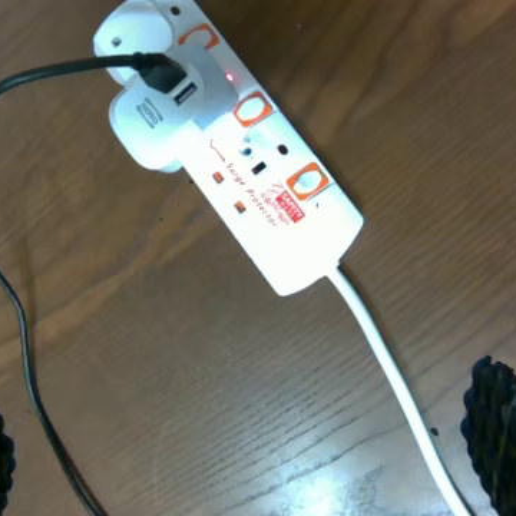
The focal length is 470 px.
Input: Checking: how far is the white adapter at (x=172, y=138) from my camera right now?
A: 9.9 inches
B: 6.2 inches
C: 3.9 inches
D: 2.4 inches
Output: A
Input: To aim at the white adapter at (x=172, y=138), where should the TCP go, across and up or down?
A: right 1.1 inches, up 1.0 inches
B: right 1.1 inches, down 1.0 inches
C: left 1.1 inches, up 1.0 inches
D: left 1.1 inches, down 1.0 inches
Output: C
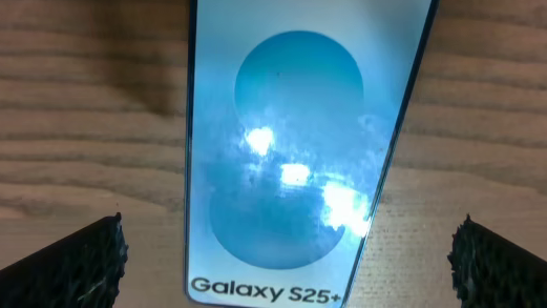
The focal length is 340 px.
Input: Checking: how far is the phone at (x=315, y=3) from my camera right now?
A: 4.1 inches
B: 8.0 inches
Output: A
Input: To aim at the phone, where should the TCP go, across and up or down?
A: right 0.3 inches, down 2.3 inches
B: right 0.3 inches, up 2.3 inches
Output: B
